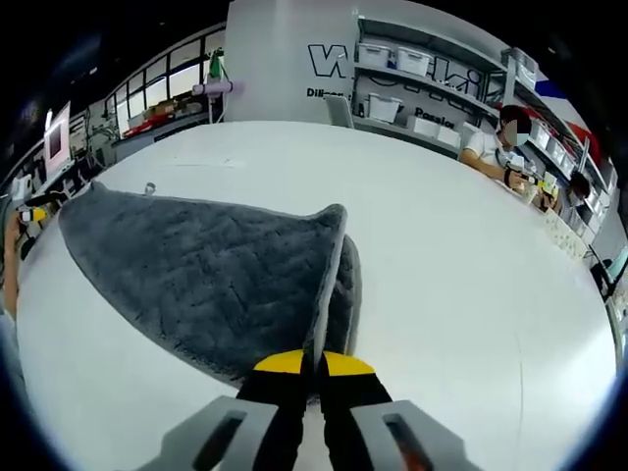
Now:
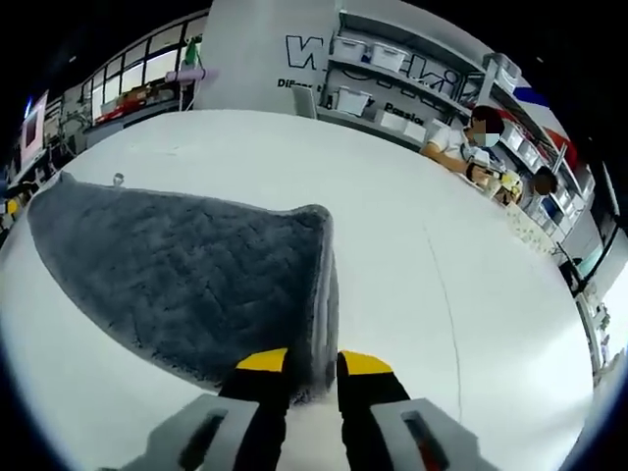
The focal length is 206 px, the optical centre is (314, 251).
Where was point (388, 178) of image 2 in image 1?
[443, 192]
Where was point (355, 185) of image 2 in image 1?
[420, 203]
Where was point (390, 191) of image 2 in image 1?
[449, 207]
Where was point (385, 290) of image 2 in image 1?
[466, 310]
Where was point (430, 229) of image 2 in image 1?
[489, 245]
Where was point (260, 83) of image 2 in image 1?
[289, 94]
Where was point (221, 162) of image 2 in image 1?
[282, 177]
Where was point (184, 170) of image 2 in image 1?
[243, 185]
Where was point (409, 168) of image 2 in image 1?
[457, 179]
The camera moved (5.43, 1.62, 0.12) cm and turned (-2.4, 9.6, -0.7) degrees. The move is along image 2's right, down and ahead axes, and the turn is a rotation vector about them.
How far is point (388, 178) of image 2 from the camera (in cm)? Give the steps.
Same point in image 1: (443, 192)
Lens distortion: too large to triangulate
Estimated depth ~ 37.8 cm
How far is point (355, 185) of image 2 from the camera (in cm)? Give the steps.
Same point in image 1: (420, 203)
Lens distortion: too large to triangulate
Estimated depth ~ 31.3 cm
